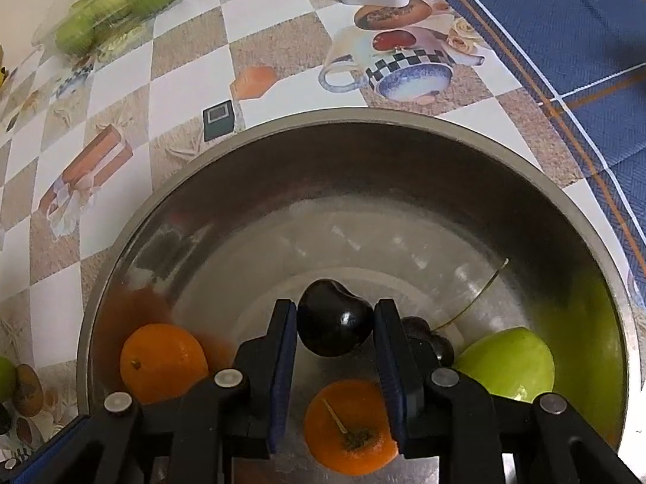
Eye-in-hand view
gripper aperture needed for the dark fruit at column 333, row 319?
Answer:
~2.6 cm.
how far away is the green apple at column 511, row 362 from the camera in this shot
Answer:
~10.1 cm.
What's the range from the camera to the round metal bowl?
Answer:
~15.9 cm.
